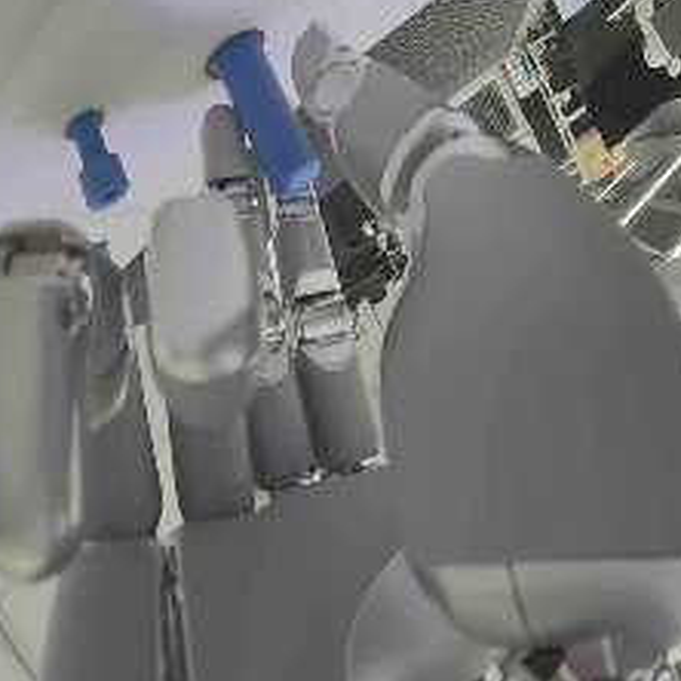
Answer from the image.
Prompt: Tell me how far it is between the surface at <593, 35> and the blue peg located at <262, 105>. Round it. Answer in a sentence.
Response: I'd say 316 cm.

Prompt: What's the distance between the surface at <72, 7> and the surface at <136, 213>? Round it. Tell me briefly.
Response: ~14 cm

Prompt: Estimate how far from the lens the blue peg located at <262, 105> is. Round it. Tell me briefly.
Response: About 11 cm from the camera.

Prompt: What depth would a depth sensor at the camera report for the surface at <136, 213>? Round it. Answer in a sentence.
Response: It's about 19 cm away.

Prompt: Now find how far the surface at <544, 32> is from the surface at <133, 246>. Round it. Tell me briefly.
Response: Straight line: 359 cm.

